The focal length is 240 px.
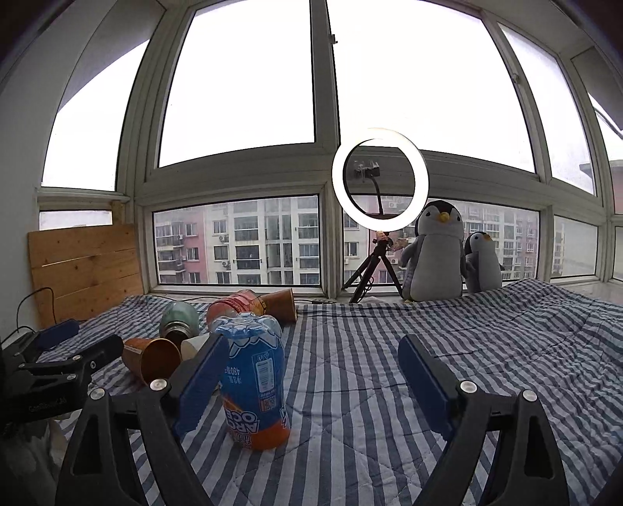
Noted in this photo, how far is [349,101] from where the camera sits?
0.623m

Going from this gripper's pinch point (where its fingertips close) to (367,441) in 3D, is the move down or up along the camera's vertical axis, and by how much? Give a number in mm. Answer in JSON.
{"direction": "down", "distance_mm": 126}

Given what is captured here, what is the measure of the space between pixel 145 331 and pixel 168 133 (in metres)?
0.698

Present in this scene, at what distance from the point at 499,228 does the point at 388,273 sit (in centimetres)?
47.2

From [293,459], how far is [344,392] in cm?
11.6

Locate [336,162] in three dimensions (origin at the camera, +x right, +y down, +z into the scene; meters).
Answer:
(0.061, -0.272, 0.564)

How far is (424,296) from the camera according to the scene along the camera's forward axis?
0.584m

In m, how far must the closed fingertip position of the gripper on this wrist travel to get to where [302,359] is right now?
0.243

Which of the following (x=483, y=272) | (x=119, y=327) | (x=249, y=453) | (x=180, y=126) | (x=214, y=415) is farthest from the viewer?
(x=180, y=126)

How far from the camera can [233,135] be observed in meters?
0.652

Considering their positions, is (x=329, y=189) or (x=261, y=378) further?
(x=329, y=189)

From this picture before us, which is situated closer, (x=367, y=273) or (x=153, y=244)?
(x=367, y=273)

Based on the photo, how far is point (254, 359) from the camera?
6.51 inches

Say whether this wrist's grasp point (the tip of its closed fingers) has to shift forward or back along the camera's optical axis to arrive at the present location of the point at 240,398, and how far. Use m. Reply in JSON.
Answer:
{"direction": "forward", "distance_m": 0.037}

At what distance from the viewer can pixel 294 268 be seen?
2.479ft

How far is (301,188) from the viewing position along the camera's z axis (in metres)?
0.663

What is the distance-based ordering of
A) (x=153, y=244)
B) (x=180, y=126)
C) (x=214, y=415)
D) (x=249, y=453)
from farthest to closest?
(x=153, y=244), (x=180, y=126), (x=214, y=415), (x=249, y=453)

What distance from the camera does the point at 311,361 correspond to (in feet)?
1.132

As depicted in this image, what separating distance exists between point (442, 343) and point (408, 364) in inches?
12.87

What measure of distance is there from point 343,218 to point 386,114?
37.9cm

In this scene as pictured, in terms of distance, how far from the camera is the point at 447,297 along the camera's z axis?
1.861ft

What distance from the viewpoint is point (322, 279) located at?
71.2 centimetres

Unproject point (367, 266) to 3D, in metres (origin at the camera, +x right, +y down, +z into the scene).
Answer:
(0.138, -0.011, 0.590)

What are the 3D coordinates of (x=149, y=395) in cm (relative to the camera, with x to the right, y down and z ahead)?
(-5.6, 4.3, 6.0)

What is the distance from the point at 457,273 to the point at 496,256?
17.8cm

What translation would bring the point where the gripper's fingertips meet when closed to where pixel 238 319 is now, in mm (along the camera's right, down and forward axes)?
(-62, 4, 60)
